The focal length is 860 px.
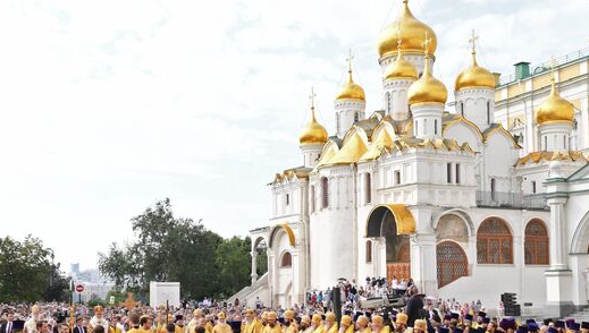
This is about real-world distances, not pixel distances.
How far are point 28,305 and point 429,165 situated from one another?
20.9 metres

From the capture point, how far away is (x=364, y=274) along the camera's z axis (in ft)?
126

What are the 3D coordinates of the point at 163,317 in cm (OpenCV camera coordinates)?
(-389, 452, 2588)

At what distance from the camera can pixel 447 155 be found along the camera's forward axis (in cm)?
3668

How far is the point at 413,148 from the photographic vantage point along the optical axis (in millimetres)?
36161

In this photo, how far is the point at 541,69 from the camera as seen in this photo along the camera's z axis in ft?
175

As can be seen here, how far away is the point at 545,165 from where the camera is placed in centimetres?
4006

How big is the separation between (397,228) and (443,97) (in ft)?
22.6

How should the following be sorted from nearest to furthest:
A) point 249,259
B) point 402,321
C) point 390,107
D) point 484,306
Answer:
point 402,321
point 484,306
point 390,107
point 249,259

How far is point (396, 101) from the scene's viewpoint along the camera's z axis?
42215mm

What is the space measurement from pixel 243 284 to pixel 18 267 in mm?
18109

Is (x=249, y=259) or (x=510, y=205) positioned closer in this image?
(x=510, y=205)

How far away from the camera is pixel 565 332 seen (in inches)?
546

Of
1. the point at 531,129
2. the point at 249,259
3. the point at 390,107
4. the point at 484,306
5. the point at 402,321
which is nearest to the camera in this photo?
the point at 402,321

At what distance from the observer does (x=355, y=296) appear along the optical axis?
3257 cm

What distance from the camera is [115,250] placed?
182 ft

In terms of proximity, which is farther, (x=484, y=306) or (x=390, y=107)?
(x=390, y=107)

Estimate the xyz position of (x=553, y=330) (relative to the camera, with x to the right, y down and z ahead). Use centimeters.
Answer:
(352, 223, 1165)

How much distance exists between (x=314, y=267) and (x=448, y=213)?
8.98 meters

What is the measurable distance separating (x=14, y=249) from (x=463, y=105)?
25.2 m

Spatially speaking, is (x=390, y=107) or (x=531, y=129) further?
(x=531, y=129)

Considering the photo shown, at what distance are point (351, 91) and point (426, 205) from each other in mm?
12597

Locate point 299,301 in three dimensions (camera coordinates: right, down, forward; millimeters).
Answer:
(229, 6805, 43334)
